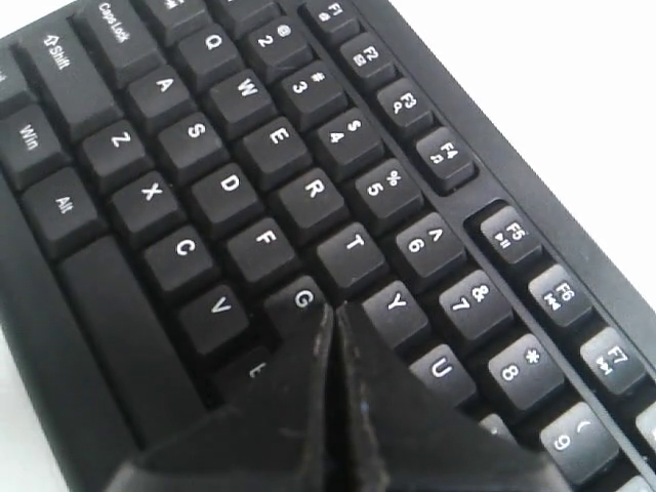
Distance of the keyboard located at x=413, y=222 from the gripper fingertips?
Approximately 4.3 centimeters
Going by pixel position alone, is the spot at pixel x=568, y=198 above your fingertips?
Yes
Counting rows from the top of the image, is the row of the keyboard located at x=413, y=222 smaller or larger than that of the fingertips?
Smaller
